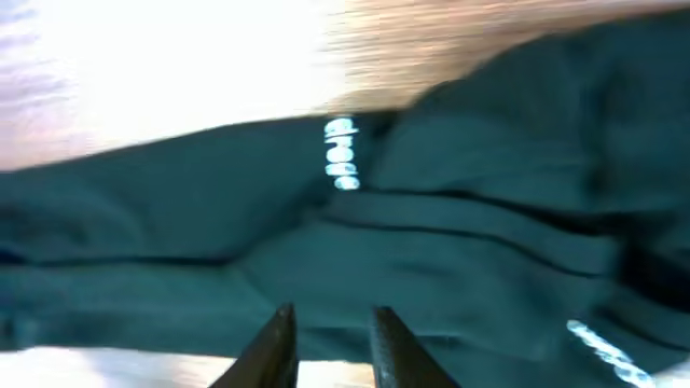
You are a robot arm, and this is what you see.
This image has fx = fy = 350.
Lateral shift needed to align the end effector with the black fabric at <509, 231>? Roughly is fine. Approximately 9 cm to the right.
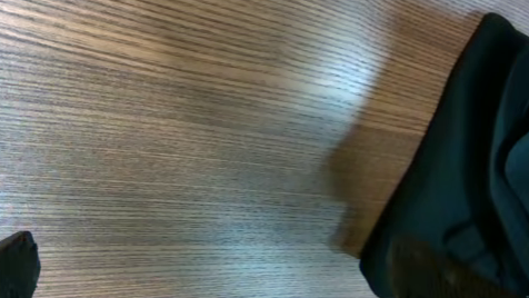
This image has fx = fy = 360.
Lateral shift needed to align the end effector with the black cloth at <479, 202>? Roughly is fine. Approximately 17 cm to the right.
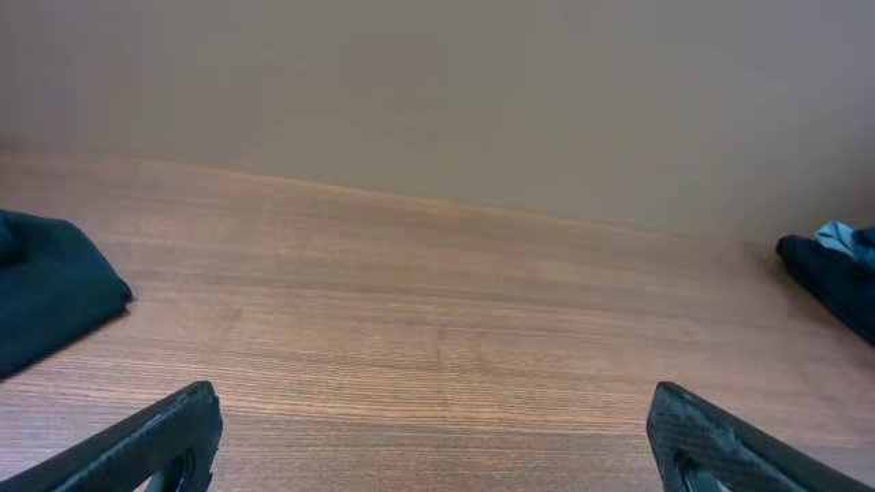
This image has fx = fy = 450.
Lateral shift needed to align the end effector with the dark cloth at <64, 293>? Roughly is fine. Approximately 27 cm to the left.
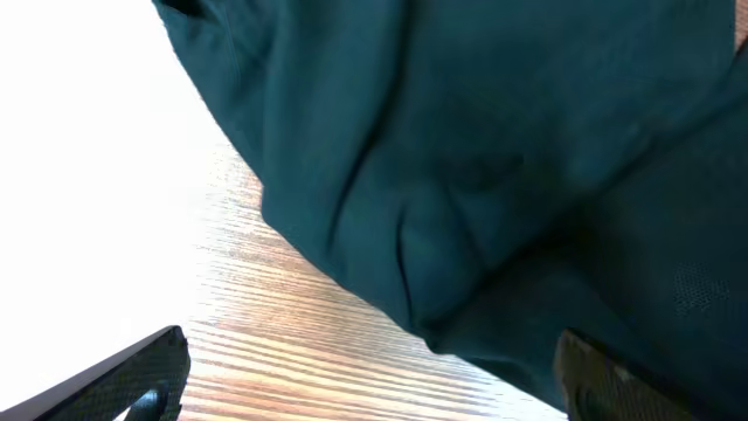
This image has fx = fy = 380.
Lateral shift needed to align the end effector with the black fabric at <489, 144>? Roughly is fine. Approximately 5 cm to the right.
